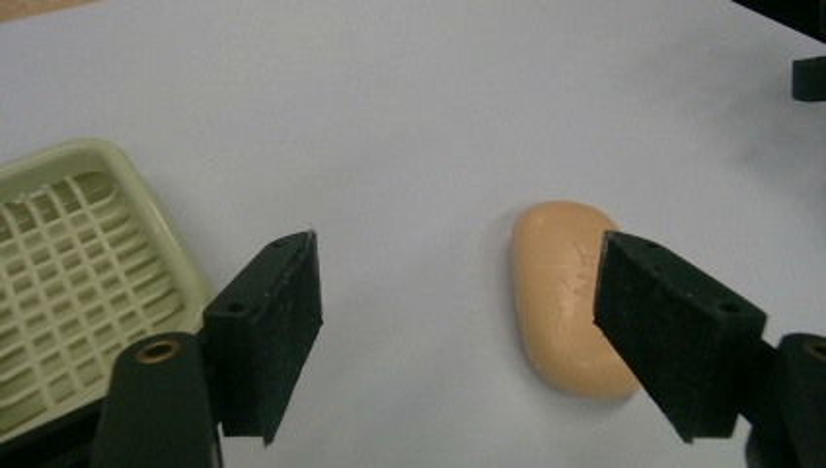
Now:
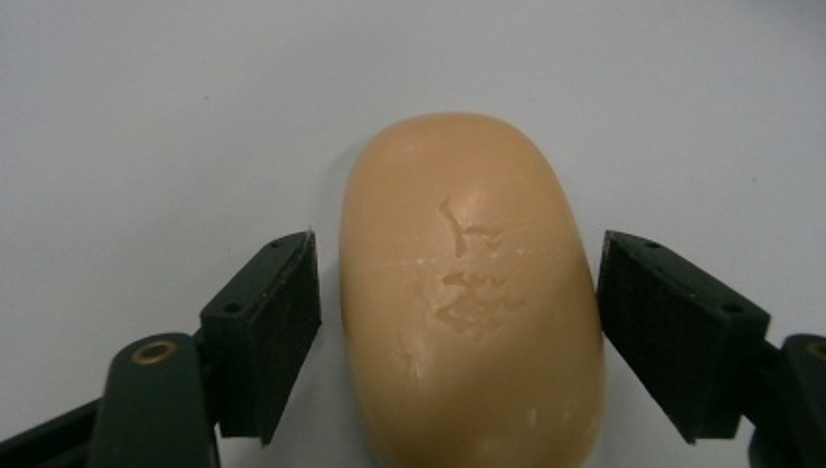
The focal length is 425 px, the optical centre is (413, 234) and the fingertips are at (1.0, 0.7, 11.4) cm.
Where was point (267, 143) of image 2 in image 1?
[453, 206]
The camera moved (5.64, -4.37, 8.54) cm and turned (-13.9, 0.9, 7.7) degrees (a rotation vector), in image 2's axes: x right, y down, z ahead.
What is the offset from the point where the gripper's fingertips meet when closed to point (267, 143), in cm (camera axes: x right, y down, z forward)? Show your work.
Match in image 1: (453, 206)
Lens distortion: small
Without the rotation = (453, 206) rotated by (13.9, -0.9, -7.7) degrees = (437, 94)
Disparity in x = 437 - 267 = 170 px
Pixels from centre = 437 - 413 = 24 px
Depth = (focal length * move right - pixels from centre * move ahead) / disparity = (425 * 5.64 - 24 * 8.54) / 170 = (2397 - 204.96) / 170 = 2192.04 / 170 = 12.9 cm
Right of the camera = (x - centre x) * depth / focal length = (267 - 413) * 12.9 / 425 = -4.4 cm
Down from the camera = (y - centre y) * depth / focal length = (143 - 234) * 12.9 / 425 = -2.8 cm
Offset = (right, down, depth) - fingertips = (-4.4, -2.8, 12.9) - (1.0, 0.7, 11.4) = (-5.4, -3.5, 1.5) cm
Between the fingers? no
